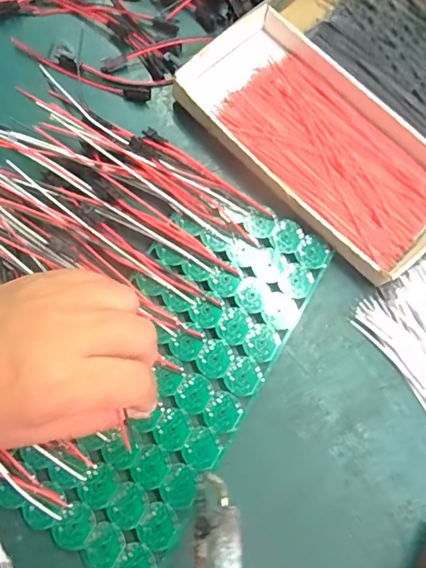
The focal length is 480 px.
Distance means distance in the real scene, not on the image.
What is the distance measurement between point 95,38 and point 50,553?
1.056 ft

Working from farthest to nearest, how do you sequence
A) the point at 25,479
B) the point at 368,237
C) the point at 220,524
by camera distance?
the point at 368,237, the point at 25,479, the point at 220,524

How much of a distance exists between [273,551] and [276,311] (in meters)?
0.132

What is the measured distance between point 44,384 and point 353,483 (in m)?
0.181

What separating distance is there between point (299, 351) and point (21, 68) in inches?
10.37

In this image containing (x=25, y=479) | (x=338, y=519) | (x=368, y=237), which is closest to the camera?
(x=25, y=479)

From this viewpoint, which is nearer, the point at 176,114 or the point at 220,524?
the point at 220,524

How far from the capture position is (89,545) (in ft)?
0.806

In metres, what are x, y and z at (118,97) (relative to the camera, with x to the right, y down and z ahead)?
(-0.065, -0.127, 0.315)

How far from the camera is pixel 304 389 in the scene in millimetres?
284

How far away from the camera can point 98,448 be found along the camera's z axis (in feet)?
0.844

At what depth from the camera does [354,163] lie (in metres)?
0.310

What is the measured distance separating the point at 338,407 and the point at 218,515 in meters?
0.103

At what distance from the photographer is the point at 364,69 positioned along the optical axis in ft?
1.066

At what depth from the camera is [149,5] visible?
336 mm

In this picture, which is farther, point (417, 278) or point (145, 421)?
point (417, 278)

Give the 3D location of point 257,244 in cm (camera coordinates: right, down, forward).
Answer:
(2.7, -2.5, 29.6)

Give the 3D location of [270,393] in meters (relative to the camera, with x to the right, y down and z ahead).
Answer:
(0.033, 0.063, 0.283)

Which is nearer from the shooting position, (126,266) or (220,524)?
(220,524)

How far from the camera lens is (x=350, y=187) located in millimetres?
305

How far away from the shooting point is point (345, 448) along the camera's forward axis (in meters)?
0.280

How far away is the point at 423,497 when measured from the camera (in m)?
0.279
